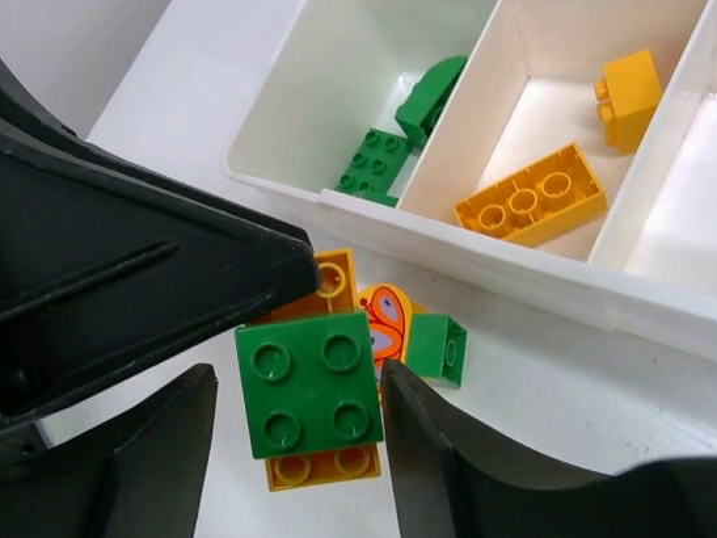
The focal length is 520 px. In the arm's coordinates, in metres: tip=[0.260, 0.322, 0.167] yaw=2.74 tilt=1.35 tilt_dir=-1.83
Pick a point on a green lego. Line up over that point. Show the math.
Green lego: at (308, 382)
Going straight down, the gripper lands at: (297, 373)
Gap right in the picture ≈ 0.016 m
Gap up in the picture ≈ -0.010 m
Picture right, in the arm's axes = (cos(yaw), sin(yaw)) = (cos(2.74), sin(2.74)) = (-0.920, 0.391)
Picture up, in the arm's axes = (-sin(yaw), cos(yaw)) = (-0.391, -0.920)
Move = gap right × picture right + gap up × picture up = 0.016 × (-0.920, 0.391) + (-0.010) × (-0.391, -0.920) = (-0.011, 0.015) m
New position = tip + move = (0.260, 0.322) + (-0.011, 0.015) = (0.249, 0.337) m
Length of the move = √((-0.011)² + 0.015²) = 0.019 m
Lined up already (within 0.02 m)? 0.019 < 0.02, so yes
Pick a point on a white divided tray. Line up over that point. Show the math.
White divided tray: at (649, 293)
Going straight down, the gripper lands at: (297, 373)
Gap right in the picture ≈ 0.091 m
Gap up in the picture ≈ 0.020 m
Picture right, in the arm's axes = (cos(yaw), sin(yaw)) = (cos(2.74), sin(2.74)) = (-0.920, 0.391)
Picture up, in the arm's axes = (-sin(yaw), cos(yaw)) = (-0.391, -0.920)
Move = gap right × picture right + gap up × picture up = 0.091 × (-0.920, 0.391) + 0.020 × (-0.391, -0.920) = (-0.092, 0.017) m
New position = tip + move = (0.260, 0.322) + (-0.092, 0.017) = (0.168, 0.339) m
Length of the move = √((-0.092)² + 0.017²) = 0.094 m
Lined up already (within 0.02 m)? 0.094 ≥ 0.02, so no
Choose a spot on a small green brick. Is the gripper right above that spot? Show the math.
Small green brick: at (372, 171)
Going straight down, the gripper lands at: (297, 373)
Gap right in the picture ≈ -0.024 m, after correcting for the viewing angle (in raw pixels, the point is right of the landing spot)
Gap up in the picture ≈ 0.164 m
Picture right, in the arm's axes = (cos(yaw), sin(yaw)) = (cos(2.74), sin(2.74)) = (-0.920, 0.391)
Picture up, in the arm's axes = (-sin(yaw), cos(yaw)) = (-0.391, -0.920)
Move = gap right × picture right + gap up × picture up = -0.024 × (-0.920, 0.391) + 0.164 × (-0.391, -0.920) = (-0.042, -0.160) m
New position = tip + move = (0.260, 0.322) + (-0.042, -0.160) = (0.218, 0.162) m
Length of the move = √((-0.042)² + (-0.160)²) = 0.165 m
Lined up (within 0.02 m)? 0.165 ≥ 0.02, so no
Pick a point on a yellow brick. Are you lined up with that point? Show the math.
Yellow brick: at (547, 198)
Going straight down, the gripper lands at: (297, 373)
Gap right in the picture ≈ 0.067 m
Gap up in the picture ≈ 0.102 m
Picture right, in the arm's axes = (cos(yaw), sin(yaw)) = (cos(2.74), sin(2.74)) = (-0.920, 0.391)
Picture up, in the arm's axes = (-sin(yaw), cos(yaw)) = (-0.391, -0.920)
Move = gap right × picture right + gap up × picture up = 0.067 × (-0.920, 0.391) + 0.102 × (-0.391, -0.920) = (-0.102, -0.068) m
New position = tip + move = (0.260, 0.322) + (-0.102, -0.068) = (0.158, 0.254) m
Length of the move = √((-0.102)² + (-0.068)²) = 0.123 m
Lined up (within 0.02 m)? 0.123 ≥ 0.02, so no
